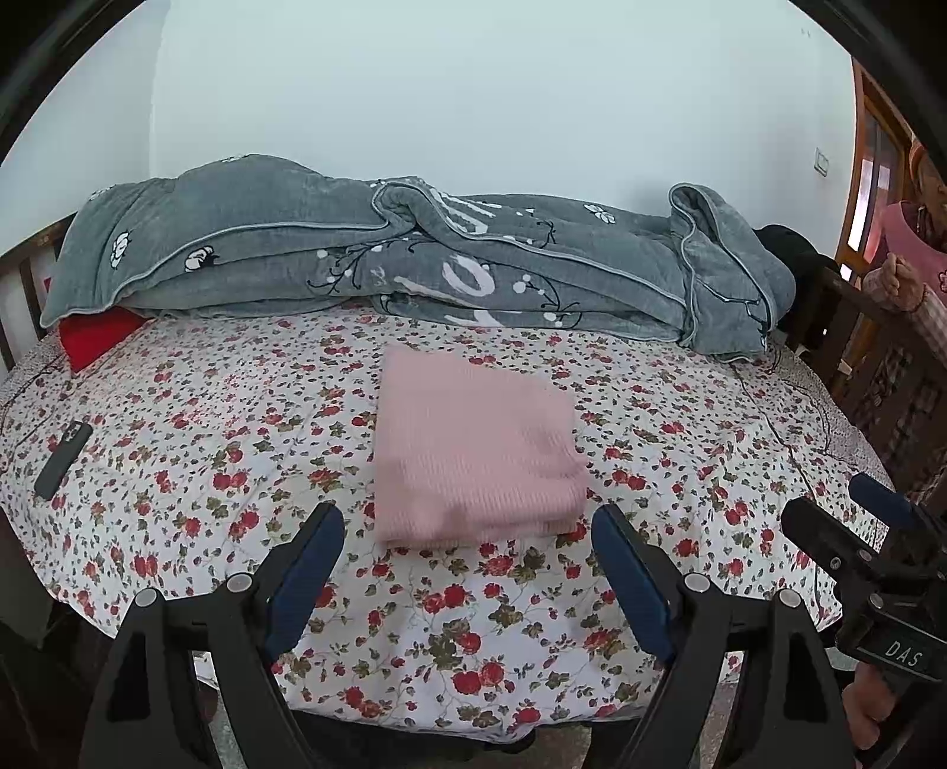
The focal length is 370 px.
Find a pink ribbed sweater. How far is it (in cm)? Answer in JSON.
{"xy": [474, 447], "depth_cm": 31.9}
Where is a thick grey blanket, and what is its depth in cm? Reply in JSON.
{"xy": [254, 233], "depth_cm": 49.9}
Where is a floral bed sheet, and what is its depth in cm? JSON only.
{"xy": [225, 428], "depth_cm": 37.6}
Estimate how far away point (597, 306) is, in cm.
63.7
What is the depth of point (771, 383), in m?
0.598
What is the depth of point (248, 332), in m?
0.569
